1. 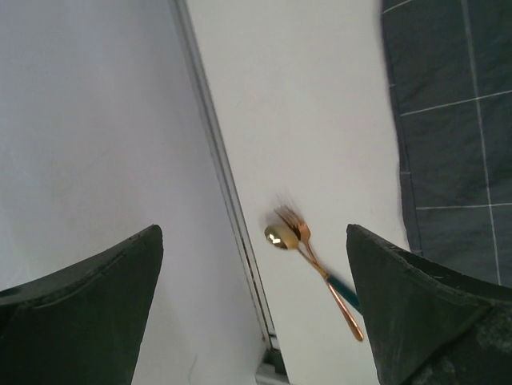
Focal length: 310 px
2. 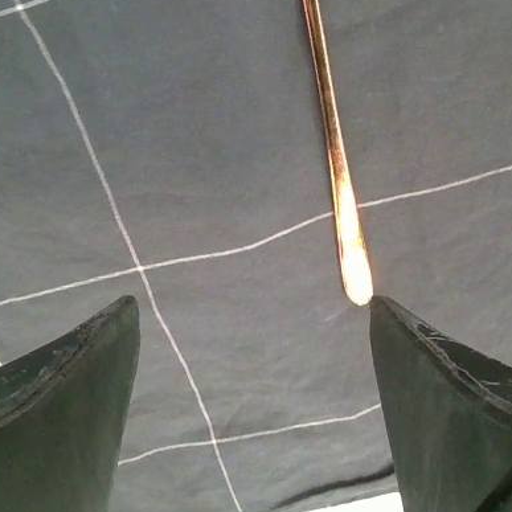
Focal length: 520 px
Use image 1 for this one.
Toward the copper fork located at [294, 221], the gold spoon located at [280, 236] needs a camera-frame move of 18 millimetres to the right, 19 millimetres up and 3 millimetres forward.
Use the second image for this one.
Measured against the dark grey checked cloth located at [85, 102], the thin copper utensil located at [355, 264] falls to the right in the image.
